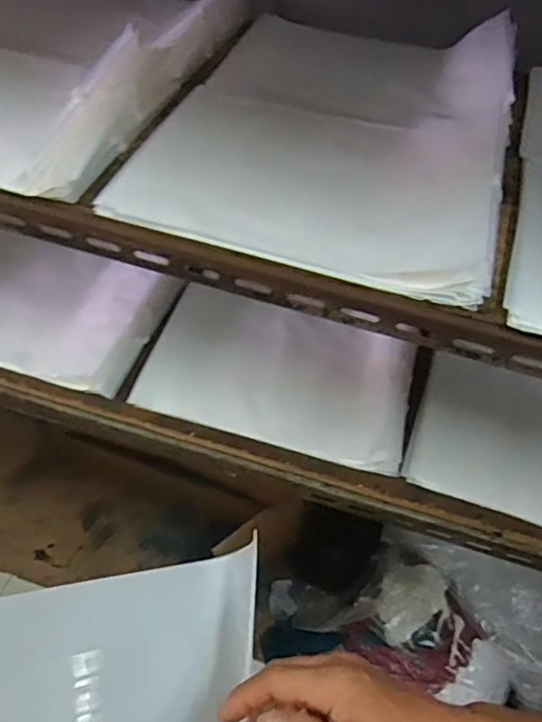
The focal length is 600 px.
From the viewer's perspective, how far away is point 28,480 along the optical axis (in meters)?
1.373

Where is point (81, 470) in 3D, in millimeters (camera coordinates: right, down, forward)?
(-446, 257, 1406)

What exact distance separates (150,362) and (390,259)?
42.7 cm

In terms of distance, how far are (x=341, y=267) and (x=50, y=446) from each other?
1070 millimetres

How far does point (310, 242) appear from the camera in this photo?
54.3cm

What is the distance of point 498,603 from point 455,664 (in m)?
0.151

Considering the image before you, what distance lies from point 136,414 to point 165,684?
0.418 metres

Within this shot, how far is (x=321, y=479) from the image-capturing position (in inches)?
29.78

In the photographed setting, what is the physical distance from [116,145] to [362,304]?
12.14 inches

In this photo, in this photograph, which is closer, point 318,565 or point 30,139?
point 30,139

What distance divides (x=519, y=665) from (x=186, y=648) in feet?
3.195

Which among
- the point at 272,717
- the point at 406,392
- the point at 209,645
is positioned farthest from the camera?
the point at 406,392

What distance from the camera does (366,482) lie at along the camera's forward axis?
0.746 metres

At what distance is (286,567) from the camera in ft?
4.594

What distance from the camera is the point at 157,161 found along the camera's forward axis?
59.1cm

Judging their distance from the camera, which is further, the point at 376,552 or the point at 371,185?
the point at 376,552

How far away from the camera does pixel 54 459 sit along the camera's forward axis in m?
1.391

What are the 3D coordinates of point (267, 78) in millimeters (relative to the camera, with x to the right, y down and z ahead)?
(-5, -350, 738)

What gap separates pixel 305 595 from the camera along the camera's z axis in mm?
1313

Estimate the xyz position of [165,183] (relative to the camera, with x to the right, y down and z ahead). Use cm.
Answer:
(-10.2, -17.1, 57.5)

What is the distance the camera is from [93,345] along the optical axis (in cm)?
80.7

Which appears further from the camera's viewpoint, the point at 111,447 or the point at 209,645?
the point at 111,447

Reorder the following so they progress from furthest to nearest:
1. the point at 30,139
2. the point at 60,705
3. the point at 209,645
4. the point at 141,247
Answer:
1. the point at 30,139
2. the point at 141,247
3. the point at 209,645
4. the point at 60,705
